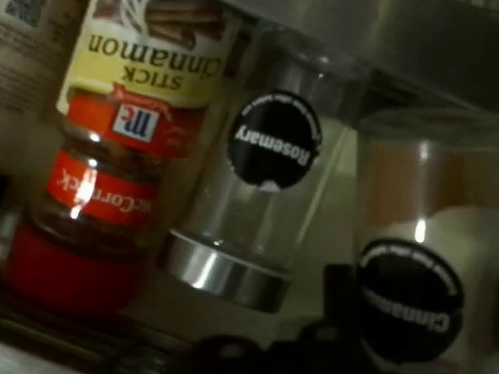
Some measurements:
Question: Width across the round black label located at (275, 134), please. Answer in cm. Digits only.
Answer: 2.8

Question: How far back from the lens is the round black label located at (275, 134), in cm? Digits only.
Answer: 18.8

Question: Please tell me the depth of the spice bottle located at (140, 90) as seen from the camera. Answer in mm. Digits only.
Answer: 181

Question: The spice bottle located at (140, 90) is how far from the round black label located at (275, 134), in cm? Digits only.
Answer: 4.1

